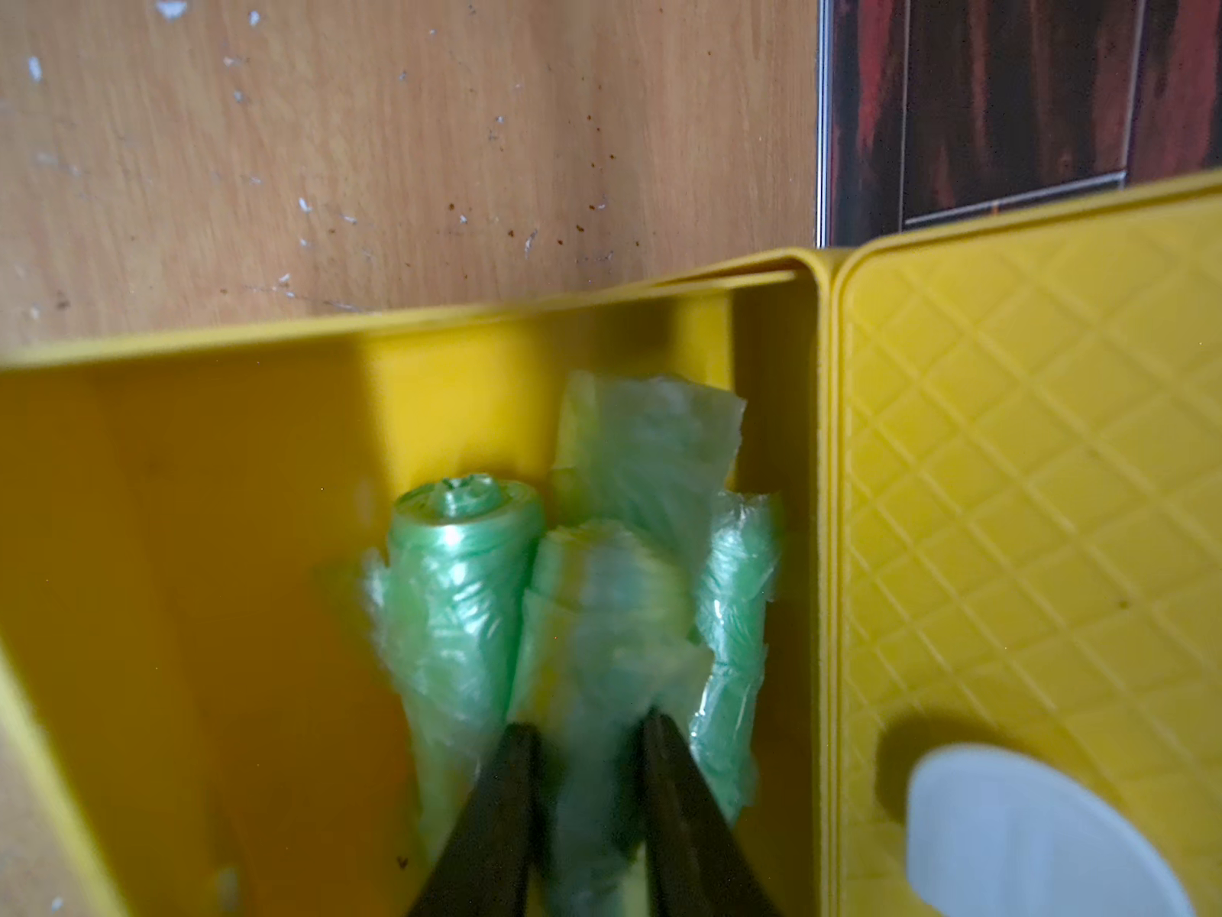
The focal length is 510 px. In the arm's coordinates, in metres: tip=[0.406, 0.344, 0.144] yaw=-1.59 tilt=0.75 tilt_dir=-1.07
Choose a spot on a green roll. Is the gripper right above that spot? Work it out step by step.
Green roll: pixel (594, 604)
Going straight down, the gripper lands at: (578, 747)
Gap right in the image ≈ 0.002 m
Gap up in the image ≈ 0.026 m
Image right, in the arm's axes = (cos(yaw), sin(yaw)) = (cos(-1.59), sin(-1.59)) = (-0.019, -1.000)
Image up, in the arm's axes = (-sin(yaw), cos(yaw)) = (1.000, -0.019)
Move = gap right × image right + gap up × image up = 0.002 × (-0.019, -1.000) + 0.026 × (1.000, -0.019) = (0.026, -0.002) m
New position = tip + move = (0.406, 0.344) + (0.026, -0.002) = (0.432, 0.342) m
Distance to move = √(0.026² + (-0.002)²) = 0.026 m
Lined up (within 0.02 m)? 0.026 ≥ 0.02, so no
